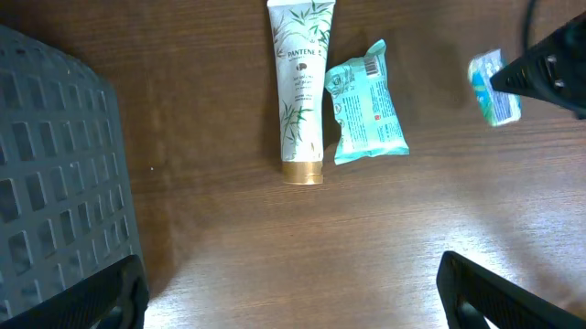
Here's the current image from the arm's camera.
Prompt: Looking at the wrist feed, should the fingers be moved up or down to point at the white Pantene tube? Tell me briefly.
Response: Up in the wrist-cam view.

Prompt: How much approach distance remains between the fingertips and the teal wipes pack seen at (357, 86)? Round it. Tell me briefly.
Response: Looks like 0.26 m.

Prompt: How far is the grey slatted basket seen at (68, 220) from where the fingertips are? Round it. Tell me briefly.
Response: Estimated at 0.24 m.

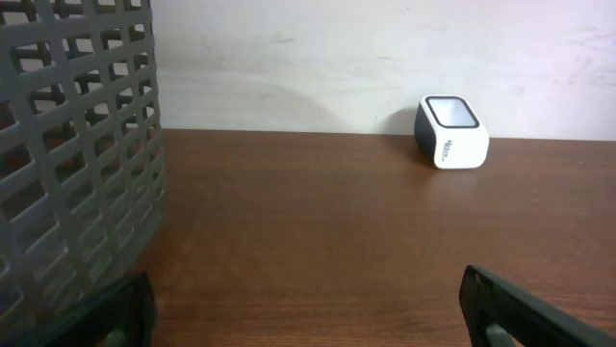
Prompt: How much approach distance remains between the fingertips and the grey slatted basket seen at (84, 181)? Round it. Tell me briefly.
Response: Looks like 0.12 m.

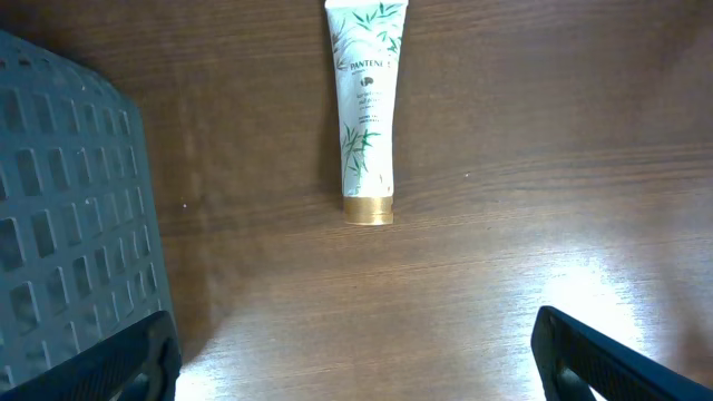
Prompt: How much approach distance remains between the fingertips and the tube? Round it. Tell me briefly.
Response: Looks like 0.30 m.

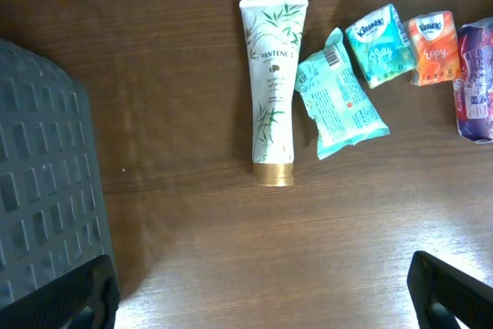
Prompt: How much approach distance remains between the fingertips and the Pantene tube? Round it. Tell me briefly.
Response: Looks like 0.30 m.

